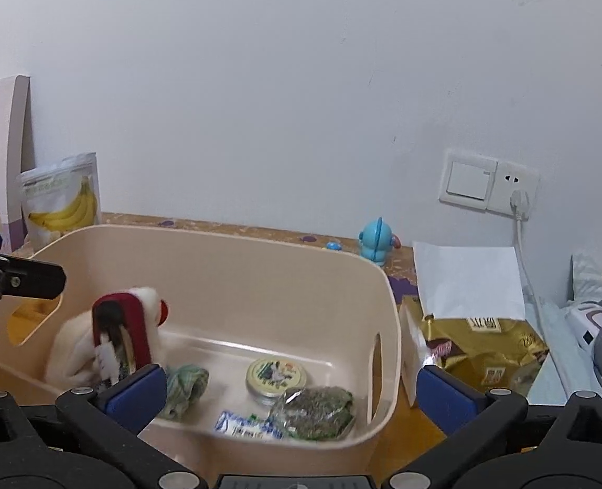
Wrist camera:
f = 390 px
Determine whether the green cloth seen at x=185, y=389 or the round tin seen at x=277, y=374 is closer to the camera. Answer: green cloth
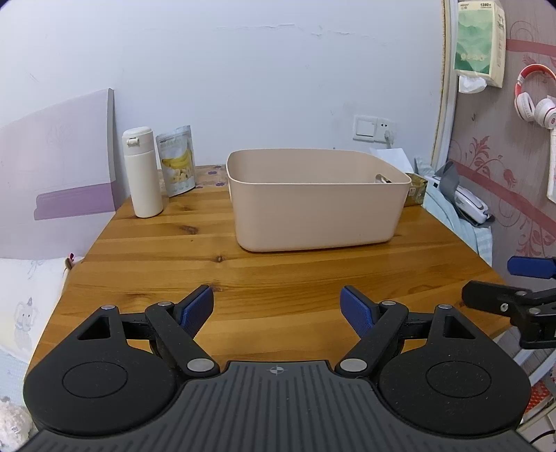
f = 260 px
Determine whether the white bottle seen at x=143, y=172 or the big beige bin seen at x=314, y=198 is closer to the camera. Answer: big beige bin
